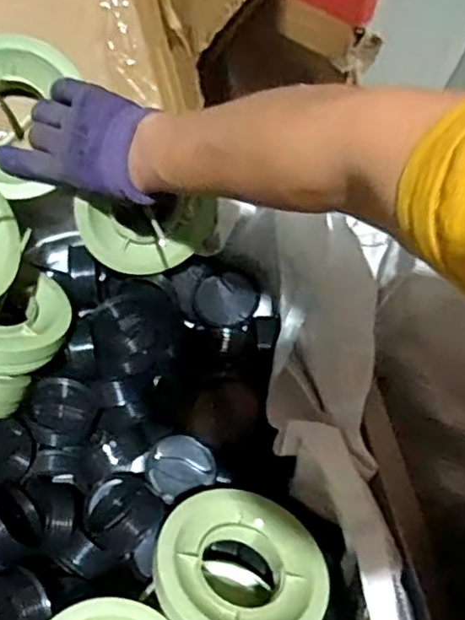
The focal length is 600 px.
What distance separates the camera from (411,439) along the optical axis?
1.836 feet

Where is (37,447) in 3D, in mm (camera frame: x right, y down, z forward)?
(-182, 129, 530)

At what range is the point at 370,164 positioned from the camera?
1.080ft

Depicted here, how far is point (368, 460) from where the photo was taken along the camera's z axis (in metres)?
0.480

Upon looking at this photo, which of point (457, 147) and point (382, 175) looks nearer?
point (457, 147)

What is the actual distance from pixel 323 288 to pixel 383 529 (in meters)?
0.213

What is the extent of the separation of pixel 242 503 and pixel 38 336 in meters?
0.226

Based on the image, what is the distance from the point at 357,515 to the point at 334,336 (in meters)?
0.159

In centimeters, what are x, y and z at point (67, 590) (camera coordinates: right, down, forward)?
(-14.2, 24.6, 48.0)

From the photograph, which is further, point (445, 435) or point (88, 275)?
point (88, 275)

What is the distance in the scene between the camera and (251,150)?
376 mm

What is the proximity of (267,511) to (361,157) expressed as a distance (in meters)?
0.295

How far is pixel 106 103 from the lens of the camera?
50.7 cm

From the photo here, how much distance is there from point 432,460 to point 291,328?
16.9 cm

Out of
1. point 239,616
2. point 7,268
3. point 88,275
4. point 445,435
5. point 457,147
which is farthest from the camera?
point 88,275

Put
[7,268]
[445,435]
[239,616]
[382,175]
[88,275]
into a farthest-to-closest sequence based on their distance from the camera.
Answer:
[88,275] → [445,435] → [7,268] → [239,616] → [382,175]

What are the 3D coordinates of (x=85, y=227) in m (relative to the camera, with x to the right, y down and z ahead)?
(-0.138, -0.073, 0.565)

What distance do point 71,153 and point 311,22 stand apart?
0.647 ft

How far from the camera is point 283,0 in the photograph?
18.83 inches

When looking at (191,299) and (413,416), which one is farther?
(191,299)

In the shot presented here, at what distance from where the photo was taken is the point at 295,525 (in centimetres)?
49.6

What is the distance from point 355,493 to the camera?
467 millimetres

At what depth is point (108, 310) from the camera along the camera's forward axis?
0.612m
